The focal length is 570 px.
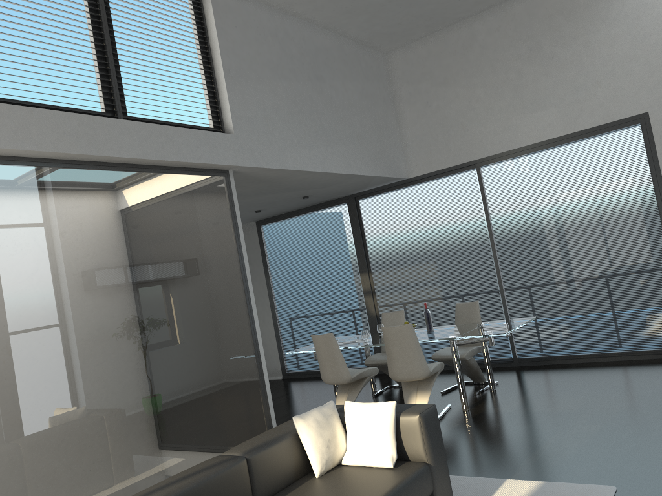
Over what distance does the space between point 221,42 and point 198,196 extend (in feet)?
5.06

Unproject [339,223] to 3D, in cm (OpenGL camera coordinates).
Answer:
(12, 38, -875)

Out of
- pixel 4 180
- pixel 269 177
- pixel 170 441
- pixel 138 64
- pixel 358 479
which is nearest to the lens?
pixel 358 479

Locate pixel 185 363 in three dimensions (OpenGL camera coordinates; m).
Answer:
(-1.17, -0.94, -4.64)

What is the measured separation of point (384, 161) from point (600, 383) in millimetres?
3671

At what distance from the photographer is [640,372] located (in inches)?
233

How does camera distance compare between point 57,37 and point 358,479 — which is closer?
point 358,479

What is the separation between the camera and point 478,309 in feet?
21.8

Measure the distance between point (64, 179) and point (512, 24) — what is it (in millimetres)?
5569

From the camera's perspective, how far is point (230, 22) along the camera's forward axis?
5.57 meters

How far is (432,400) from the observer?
20.7ft

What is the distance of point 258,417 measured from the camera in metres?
5.18

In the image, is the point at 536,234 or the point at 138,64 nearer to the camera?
the point at 138,64

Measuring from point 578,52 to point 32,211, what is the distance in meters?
5.96

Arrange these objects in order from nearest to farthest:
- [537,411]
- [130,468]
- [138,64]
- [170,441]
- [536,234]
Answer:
[130,468] → [170,441] → [138,64] → [537,411] → [536,234]

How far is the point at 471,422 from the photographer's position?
525cm

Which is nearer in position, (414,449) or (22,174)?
(414,449)

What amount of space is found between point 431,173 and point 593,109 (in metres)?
2.13

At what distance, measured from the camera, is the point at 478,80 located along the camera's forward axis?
735 centimetres

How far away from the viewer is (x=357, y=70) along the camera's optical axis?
738 centimetres

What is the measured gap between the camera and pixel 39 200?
12.8 feet

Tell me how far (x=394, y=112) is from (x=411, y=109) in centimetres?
25

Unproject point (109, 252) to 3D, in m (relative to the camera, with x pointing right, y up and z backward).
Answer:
(-1.65, -0.04, -4.27)
